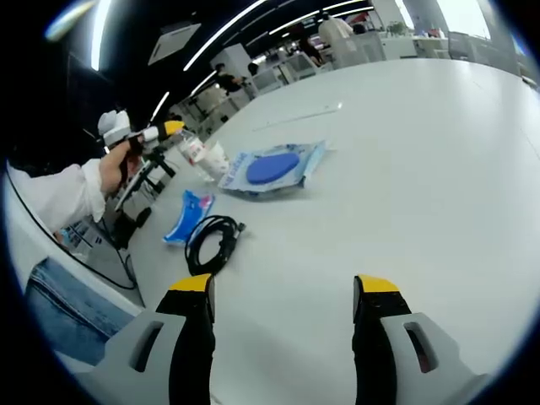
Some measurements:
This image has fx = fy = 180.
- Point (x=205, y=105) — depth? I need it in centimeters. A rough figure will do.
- around 450 centimeters
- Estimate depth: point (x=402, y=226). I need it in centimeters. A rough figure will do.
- around 14 centimeters
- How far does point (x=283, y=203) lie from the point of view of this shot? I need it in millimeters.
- around 248 millimeters
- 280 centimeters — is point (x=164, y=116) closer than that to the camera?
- no
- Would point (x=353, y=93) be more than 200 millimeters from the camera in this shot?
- yes
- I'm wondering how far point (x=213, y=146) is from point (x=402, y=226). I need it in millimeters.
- around 377 millimeters
